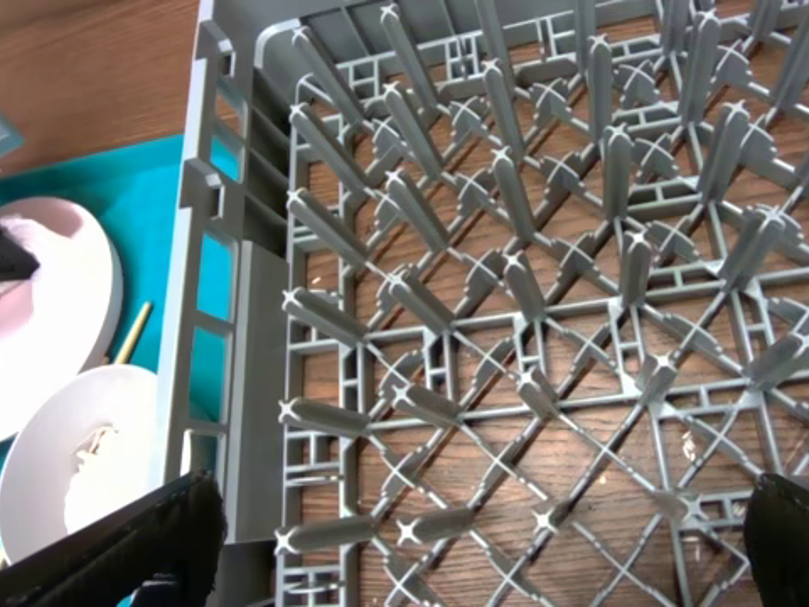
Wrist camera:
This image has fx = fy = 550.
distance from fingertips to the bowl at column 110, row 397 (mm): 324
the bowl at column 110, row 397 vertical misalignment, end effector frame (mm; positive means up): -118
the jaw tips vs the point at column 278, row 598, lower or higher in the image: higher
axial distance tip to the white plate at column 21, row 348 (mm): 263
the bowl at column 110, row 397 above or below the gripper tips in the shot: above
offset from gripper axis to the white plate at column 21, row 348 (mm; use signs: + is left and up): (331, -120)
